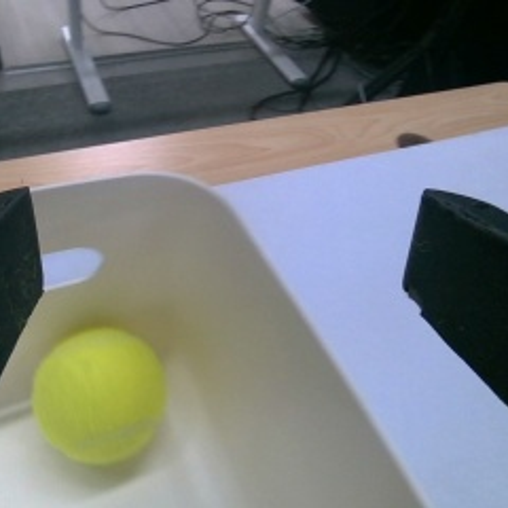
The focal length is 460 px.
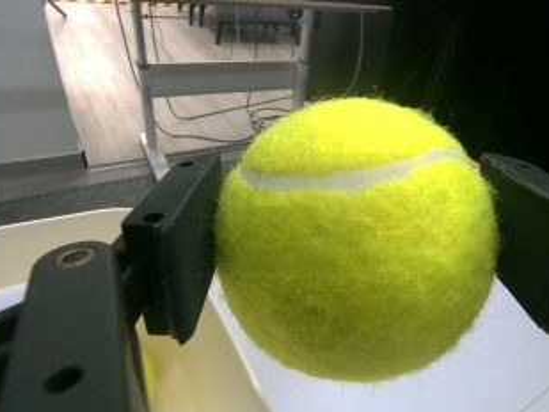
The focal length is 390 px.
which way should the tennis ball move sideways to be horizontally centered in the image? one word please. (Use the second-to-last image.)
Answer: right
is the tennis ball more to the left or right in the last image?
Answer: right
